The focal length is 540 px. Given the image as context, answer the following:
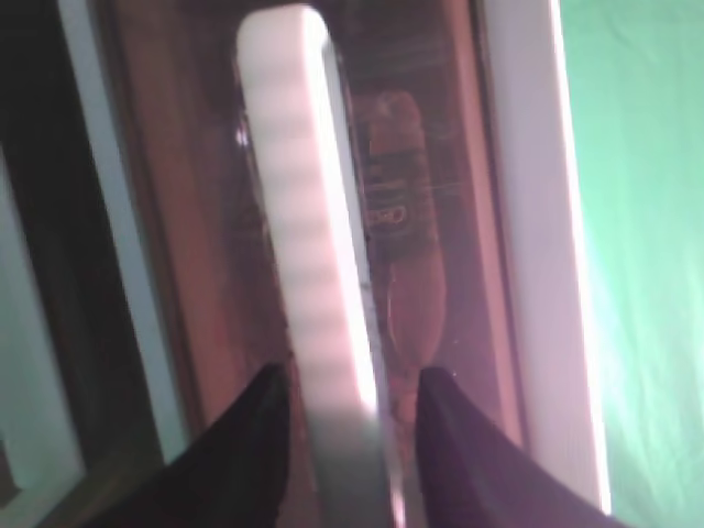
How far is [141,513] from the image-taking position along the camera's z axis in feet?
0.214

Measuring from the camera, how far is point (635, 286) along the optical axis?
332 mm

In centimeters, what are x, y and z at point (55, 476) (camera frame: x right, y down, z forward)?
(-8.5, 6.6, 15.5)

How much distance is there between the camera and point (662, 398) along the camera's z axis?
13.38 inches

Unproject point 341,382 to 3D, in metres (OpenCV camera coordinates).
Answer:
(-0.002, 0.021, 0.084)

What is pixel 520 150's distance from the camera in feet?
0.378

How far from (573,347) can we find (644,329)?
0.256 metres

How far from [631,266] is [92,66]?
311mm

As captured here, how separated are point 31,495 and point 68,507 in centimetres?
1.1

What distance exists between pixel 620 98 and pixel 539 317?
0.825ft

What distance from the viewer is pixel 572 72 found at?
31.9 centimetres

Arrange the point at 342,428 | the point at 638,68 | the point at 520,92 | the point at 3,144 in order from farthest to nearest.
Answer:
the point at 638,68
the point at 3,144
the point at 520,92
the point at 342,428

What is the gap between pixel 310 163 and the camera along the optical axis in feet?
0.284

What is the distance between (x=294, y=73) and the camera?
0.085 metres

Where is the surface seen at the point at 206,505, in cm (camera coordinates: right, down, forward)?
(-1.8, 3.2, 6.7)

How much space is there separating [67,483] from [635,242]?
312mm

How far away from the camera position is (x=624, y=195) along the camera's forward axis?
1.066ft

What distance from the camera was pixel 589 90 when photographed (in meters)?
0.319

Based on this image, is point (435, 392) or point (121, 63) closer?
point (435, 392)

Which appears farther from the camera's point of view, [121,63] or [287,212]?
[121,63]

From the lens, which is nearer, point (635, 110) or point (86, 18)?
point (86, 18)

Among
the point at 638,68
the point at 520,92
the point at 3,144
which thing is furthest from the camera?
the point at 638,68

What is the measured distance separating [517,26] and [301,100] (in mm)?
55
